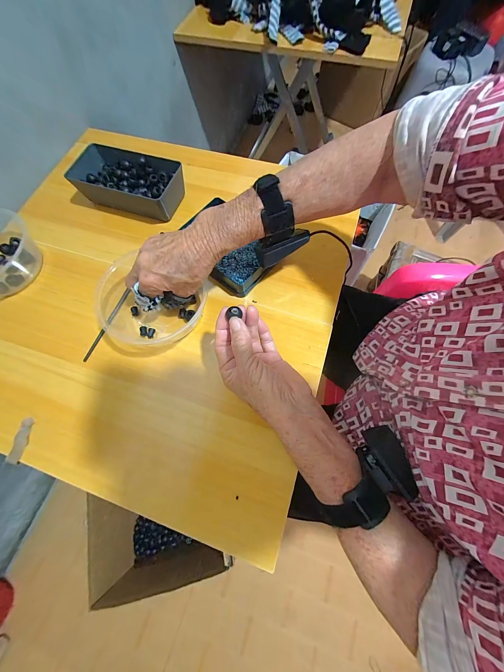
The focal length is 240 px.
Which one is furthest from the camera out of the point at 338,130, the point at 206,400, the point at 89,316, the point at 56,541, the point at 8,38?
the point at 338,130

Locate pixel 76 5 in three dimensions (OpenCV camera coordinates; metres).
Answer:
(-0.339, -0.638, 0.462)

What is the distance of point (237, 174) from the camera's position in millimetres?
453

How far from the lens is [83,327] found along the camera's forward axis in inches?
14.25

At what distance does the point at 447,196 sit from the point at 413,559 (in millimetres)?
310

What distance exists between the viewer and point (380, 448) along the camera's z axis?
0.234 metres

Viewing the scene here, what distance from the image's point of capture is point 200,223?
0.270m

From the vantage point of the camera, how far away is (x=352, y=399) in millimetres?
355

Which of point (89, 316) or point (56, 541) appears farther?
point (56, 541)

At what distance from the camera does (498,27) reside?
1.142 meters

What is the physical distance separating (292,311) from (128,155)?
0.393 metres

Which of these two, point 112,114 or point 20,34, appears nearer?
point 20,34

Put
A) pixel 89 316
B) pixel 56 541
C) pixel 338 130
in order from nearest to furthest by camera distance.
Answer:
pixel 89 316
pixel 56 541
pixel 338 130

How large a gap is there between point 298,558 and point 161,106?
4.496 ft

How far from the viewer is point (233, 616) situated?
25.16 inches

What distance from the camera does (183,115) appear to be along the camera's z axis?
2.619ft

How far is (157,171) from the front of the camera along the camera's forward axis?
1.323ft

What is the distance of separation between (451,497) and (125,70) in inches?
40.10

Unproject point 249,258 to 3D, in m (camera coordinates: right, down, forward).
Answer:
(-0.004, -0.120, 0.371)

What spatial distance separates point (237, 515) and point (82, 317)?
1.144ft

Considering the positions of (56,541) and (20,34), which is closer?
(20,34)

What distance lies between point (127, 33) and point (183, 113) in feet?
0.751

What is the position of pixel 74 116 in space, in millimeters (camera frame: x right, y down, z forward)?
(-392, -485, 530)
